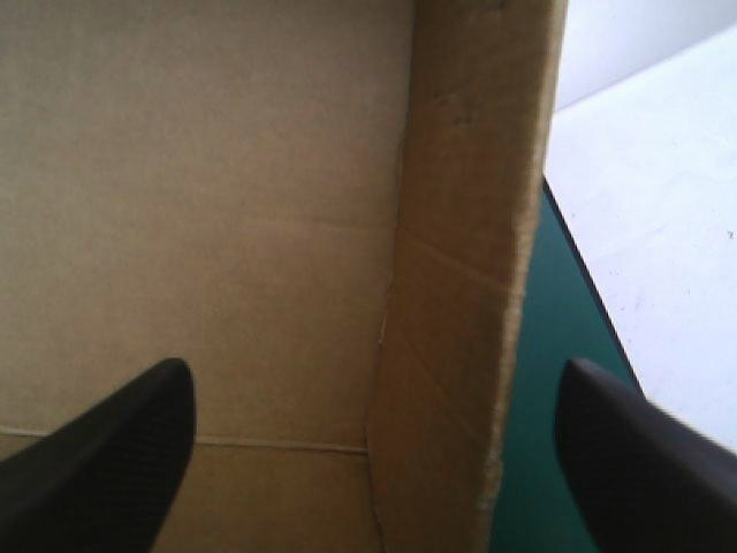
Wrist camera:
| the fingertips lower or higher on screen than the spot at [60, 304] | lower |
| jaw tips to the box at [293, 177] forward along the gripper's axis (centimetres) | 8.9 |
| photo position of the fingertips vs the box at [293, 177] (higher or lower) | lower |
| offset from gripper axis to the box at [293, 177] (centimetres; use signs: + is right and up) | -2.7, 2.7 |
